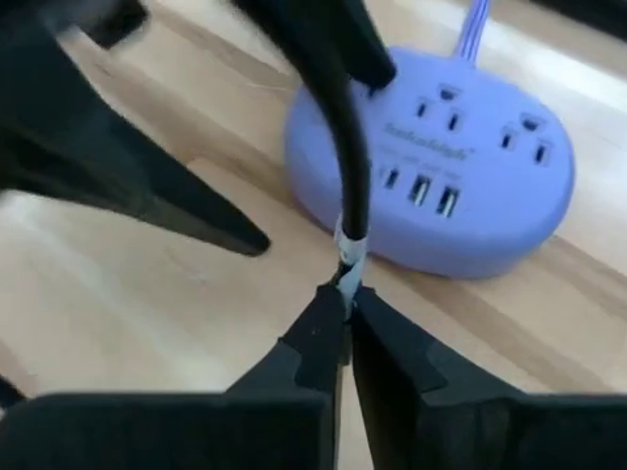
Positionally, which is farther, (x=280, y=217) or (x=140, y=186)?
(x=280, y=217)

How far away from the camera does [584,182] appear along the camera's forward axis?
18.6 cm

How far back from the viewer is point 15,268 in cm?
15.7

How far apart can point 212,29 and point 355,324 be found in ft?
0.652

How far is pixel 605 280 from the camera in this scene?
6.44 inches

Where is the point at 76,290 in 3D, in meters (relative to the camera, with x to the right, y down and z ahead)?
(-0.087, 0.020, 0.154)

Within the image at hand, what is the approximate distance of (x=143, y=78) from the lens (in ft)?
0.676

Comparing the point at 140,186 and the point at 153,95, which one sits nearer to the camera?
the point at 140,186

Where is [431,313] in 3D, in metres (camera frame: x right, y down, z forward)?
(0.043, 0.029, 0.155)

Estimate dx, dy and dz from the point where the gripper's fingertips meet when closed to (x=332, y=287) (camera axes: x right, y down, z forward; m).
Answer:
(-0.004, -0.005, -0.007)

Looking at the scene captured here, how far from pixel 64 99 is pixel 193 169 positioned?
0.298 ft

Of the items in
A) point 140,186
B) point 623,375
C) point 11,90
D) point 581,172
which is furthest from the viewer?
point 581,172

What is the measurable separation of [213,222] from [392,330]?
0.059 meters

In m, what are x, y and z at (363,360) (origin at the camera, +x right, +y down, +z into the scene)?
(0.010, 0.026, 0.086)

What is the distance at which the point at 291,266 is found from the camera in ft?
0.531

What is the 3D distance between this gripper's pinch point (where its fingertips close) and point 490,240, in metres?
0.061

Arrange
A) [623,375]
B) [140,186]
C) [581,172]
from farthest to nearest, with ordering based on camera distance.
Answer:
[581,172], [623,375], [140,186]

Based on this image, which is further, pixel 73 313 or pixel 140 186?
pixel 73 313

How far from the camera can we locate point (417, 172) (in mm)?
148

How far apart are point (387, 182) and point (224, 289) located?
71 millimetres

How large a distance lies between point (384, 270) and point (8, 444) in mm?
138

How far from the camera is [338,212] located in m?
0.155

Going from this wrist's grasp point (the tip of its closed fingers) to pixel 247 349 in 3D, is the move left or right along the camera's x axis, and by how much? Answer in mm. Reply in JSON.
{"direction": "left", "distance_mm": 32}

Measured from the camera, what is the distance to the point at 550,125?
0.161 meters

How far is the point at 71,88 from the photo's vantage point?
9.2 centimetres

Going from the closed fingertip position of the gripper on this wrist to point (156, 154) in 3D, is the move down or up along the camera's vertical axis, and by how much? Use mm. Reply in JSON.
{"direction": "up", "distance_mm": 38}

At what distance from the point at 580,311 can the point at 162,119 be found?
0.191 metres
